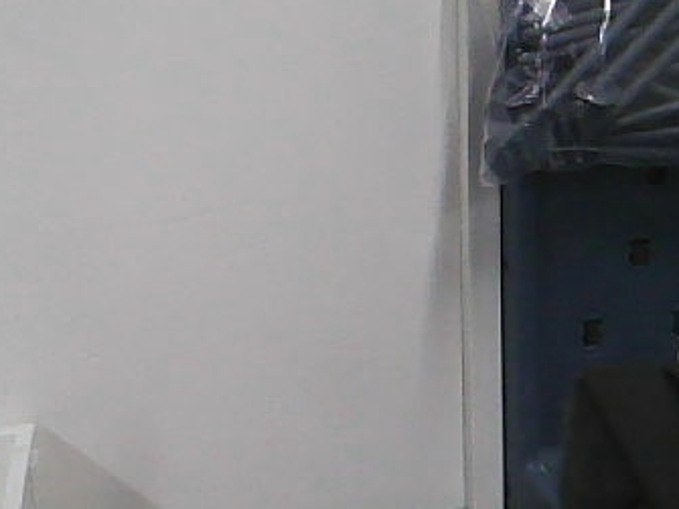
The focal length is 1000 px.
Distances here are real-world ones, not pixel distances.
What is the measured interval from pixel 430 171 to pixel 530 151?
0.358ft

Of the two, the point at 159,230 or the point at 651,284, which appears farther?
the point at 651,284

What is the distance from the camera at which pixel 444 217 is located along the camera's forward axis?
73.4 centimetres

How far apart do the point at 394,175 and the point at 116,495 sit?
1.003 ft

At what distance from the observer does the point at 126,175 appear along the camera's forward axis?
26.43 inches

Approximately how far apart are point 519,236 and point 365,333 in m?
0.131

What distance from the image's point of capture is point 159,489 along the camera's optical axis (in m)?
0.744

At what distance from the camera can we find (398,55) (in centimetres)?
69.2

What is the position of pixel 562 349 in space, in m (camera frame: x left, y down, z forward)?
(-0.160, 0.068, 0.753)

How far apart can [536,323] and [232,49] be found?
0.293 m

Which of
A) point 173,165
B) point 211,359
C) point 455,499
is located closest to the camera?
point 173,165

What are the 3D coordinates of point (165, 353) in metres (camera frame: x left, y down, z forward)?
(0.123, 0.070, 0.714)

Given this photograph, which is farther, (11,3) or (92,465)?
(92,465)

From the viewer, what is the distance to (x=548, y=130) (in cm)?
62.3

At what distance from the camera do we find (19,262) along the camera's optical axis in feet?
2.202

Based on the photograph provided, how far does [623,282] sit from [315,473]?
0.265 metres

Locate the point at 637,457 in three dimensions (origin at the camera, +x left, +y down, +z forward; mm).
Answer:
(-28, 19, 99)

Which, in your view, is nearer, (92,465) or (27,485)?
(27,485)

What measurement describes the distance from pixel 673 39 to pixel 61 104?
39.3 centimetres

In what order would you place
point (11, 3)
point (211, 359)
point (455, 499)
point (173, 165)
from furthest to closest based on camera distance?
1. point (455, 499)
2. point (211, 359)
3. point (173, 165)
4. point (11, 3)

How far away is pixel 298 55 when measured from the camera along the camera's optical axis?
67.6cm

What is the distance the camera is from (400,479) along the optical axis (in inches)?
30.94

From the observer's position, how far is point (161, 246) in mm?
691
